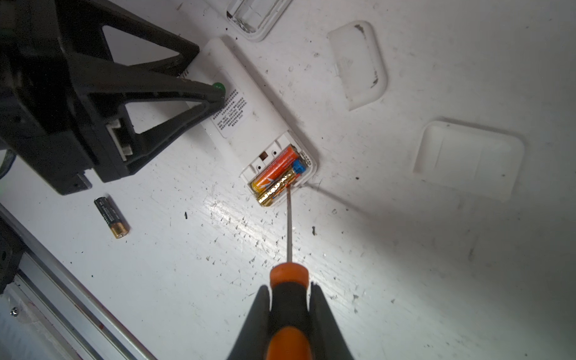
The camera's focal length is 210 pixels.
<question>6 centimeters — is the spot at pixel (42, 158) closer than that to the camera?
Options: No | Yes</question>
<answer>No</answer>
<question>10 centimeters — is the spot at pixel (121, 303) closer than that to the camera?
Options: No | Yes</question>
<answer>No</answer>
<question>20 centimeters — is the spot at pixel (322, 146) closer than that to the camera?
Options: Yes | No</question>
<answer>Yes</answer>
